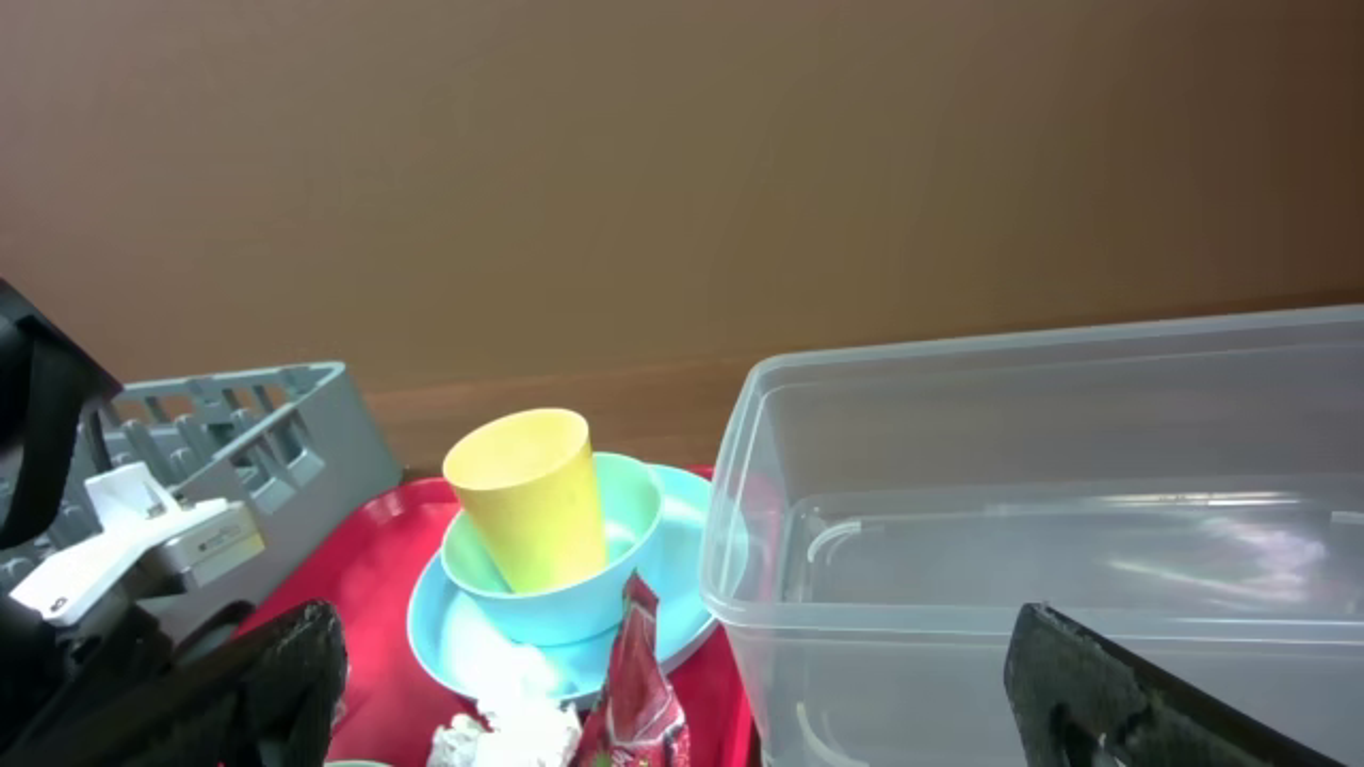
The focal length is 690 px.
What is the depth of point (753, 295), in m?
0.609
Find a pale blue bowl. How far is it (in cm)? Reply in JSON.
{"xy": [542, 618], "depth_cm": 31.7}
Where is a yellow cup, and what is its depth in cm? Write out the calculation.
Location: (550, 555)
Edges: (463, 512), (598, 490)
Size in the image = √((598 - 463)² + (512 - 490)²) = 137 px
Actual size ≈ 6.5 cm
Depth = focal length · actual size / size in the image = 690 · 6.5 / 137 = 32.7 cm
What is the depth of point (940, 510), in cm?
37.8
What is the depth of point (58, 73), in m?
0.617
